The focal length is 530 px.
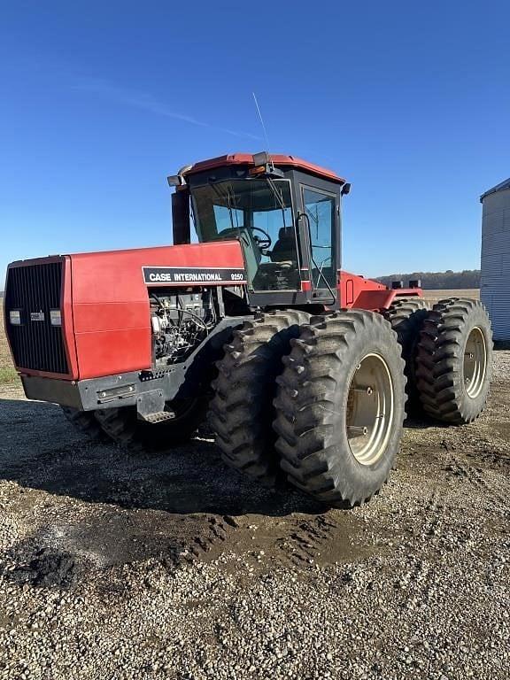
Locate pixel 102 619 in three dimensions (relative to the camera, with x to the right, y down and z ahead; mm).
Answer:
(-841, 1538, 2916)

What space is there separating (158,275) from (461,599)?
10.1 ft

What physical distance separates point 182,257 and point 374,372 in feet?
6.57

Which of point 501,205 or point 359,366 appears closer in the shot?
point 359,366

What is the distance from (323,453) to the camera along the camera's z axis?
12.2ft

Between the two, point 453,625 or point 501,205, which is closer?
point 453,625

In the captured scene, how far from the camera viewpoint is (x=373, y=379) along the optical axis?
191 inches

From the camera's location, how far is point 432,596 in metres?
3.07

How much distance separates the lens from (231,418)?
4.02 meters

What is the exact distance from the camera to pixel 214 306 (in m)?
4.98

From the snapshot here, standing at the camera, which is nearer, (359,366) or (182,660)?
(182,660)

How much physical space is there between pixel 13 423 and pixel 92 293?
4.46 meters

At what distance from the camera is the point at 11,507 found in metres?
4.48

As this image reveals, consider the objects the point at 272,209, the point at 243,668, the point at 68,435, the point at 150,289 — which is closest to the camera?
the point at 243,668

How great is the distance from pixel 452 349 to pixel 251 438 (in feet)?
11.0

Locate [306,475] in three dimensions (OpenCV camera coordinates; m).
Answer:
(0.37, 0.97, 3.77)

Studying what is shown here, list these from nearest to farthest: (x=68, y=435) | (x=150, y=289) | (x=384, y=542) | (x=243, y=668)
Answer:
1. (x=243, y=668)
2. (x=384, y=542)
3. (x=150, y=289)
4. (x=68, y=435)

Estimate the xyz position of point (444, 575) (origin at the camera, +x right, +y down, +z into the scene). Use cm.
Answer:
(118, 146, 329)

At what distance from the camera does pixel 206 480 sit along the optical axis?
16.3 ft

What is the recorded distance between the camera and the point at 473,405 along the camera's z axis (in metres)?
6.77

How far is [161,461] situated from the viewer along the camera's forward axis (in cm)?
558

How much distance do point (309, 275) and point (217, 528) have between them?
272 cm

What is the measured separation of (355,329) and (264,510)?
1.62 m
